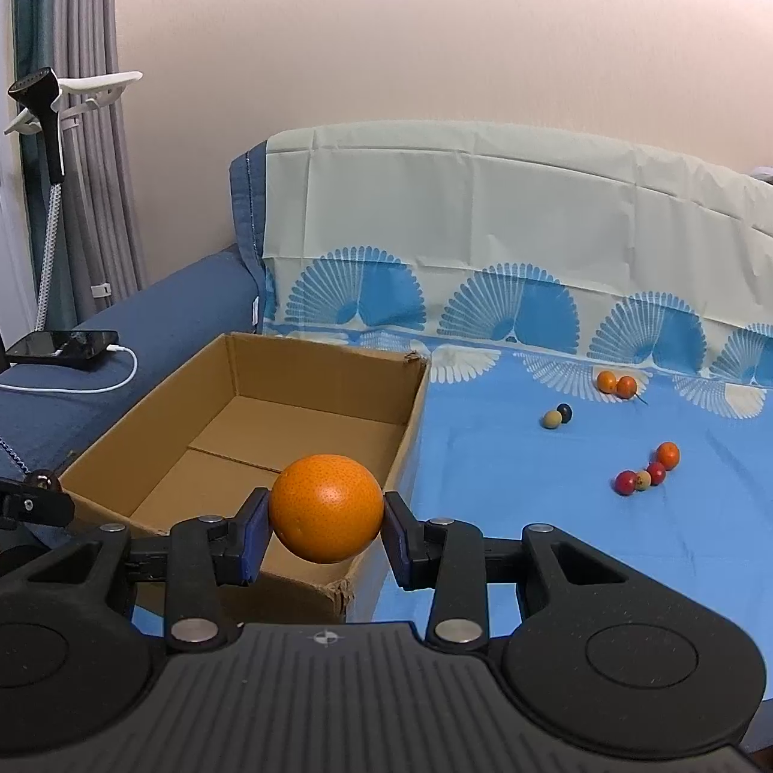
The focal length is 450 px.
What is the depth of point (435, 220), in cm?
75.6
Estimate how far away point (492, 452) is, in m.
0.566
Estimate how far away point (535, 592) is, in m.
0.072
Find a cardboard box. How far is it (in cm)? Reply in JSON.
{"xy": [256, 403], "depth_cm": 63.6}
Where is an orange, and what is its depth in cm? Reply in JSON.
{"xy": [326, 506], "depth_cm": 12.2}
